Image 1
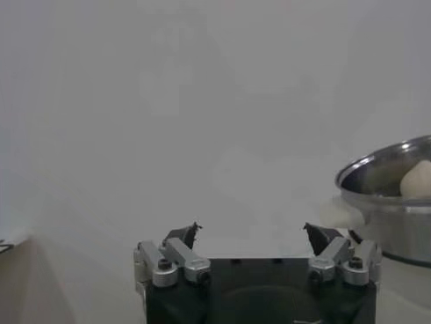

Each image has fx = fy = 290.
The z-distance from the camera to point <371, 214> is 30.3 centimeters.
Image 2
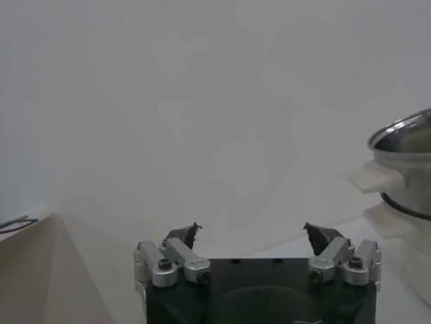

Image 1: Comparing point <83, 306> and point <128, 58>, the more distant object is point <83, 306>.
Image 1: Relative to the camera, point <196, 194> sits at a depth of 67.5 centimeters.
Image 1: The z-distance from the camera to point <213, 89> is 63.4 centimeters.
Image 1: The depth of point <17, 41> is 62.5 centimeters.
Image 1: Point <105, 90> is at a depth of 64.0 centimeters.
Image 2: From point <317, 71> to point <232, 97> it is 18.9 centimeters.
